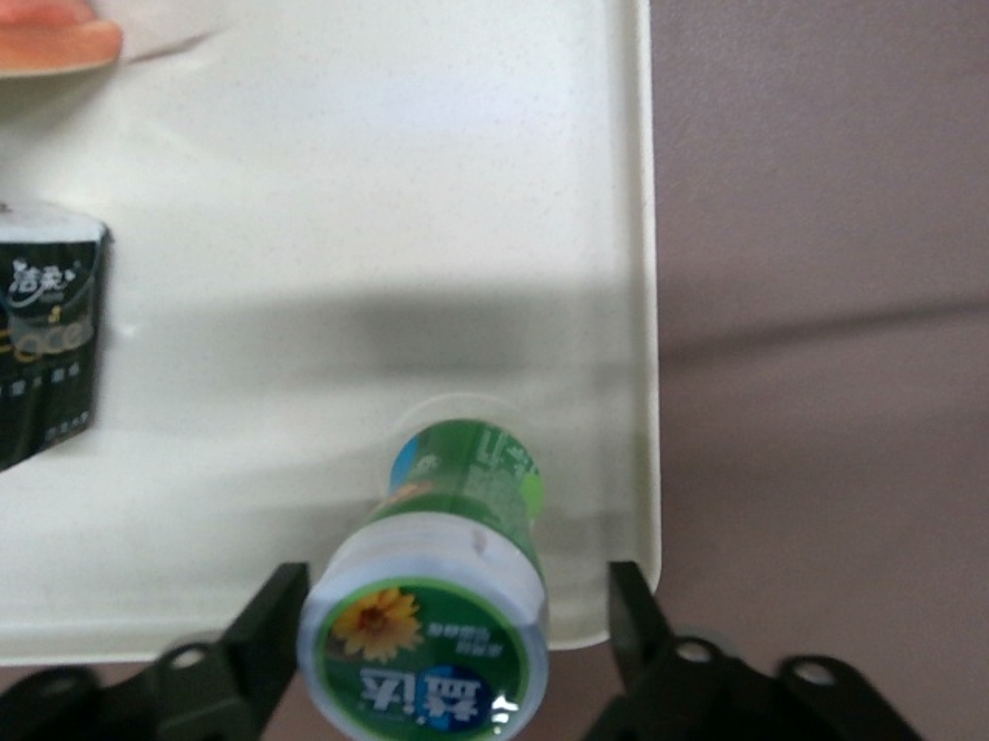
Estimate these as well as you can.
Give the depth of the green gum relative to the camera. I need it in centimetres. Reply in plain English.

I'd estimate 11.8 cm.

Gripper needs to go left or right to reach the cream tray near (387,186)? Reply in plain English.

Confirmed: left.

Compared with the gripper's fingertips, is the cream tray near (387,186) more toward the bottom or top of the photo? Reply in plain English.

The cream tray near (387,186) is closer to the top edge than the gripper's fingertips.

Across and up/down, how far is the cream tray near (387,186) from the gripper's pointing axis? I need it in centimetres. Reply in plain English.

Move 2.5 cm left and 10.5 cm up.

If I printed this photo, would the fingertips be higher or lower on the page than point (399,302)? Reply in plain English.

The fingertips are lower in the photo.

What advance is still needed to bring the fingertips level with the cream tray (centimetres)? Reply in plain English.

Estimated 3.7 cm.

